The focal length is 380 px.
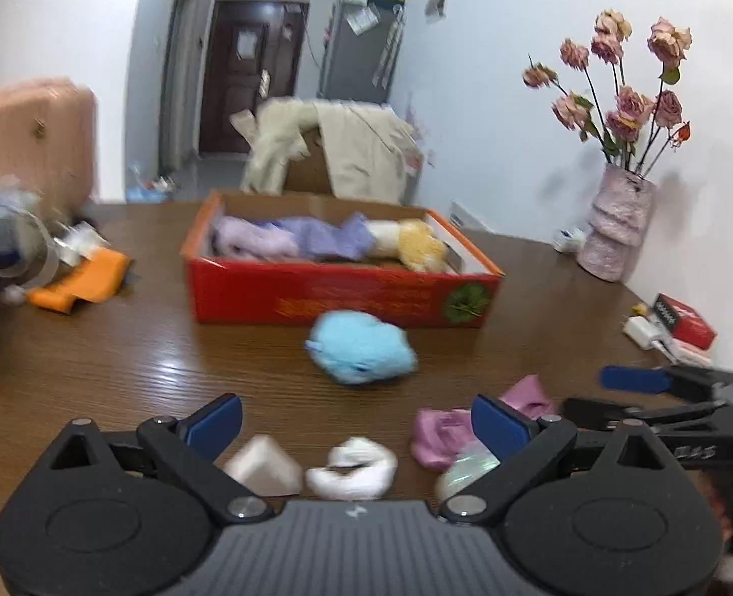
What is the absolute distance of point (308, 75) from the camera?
12.934 feet

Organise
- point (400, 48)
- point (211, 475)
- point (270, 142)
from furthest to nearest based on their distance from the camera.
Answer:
1. point (400, 48)
2. point (270, 142)
3. point (211, 475)

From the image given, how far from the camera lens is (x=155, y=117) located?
266.8 centimetres

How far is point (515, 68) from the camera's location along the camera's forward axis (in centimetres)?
111.8

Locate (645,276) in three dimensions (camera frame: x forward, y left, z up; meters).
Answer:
(0.656, -0.611, 0.050)

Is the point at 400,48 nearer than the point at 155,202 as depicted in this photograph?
No

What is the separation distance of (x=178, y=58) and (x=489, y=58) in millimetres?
3286

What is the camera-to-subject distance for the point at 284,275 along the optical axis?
337 millimetres

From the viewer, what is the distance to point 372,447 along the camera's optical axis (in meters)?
0.237

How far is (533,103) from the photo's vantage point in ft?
3.436

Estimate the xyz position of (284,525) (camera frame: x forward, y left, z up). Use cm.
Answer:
(5.5, 1.4, -3.9)

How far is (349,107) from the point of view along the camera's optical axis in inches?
43.39

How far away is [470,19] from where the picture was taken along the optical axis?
4.597 feet

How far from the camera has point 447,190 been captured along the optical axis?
1714mm

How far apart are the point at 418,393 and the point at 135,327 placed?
278mm

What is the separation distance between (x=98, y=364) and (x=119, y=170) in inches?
106.35

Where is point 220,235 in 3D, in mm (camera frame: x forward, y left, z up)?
(423, 175, 75)

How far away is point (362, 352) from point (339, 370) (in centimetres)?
2.4

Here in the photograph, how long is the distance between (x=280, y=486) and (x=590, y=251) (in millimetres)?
767

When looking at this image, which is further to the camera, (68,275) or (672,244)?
(672,244)

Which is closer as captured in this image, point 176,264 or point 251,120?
point 176,264

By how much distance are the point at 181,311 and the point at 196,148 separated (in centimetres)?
461.5

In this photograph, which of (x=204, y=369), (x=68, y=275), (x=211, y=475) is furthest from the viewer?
(x=68, y=275)
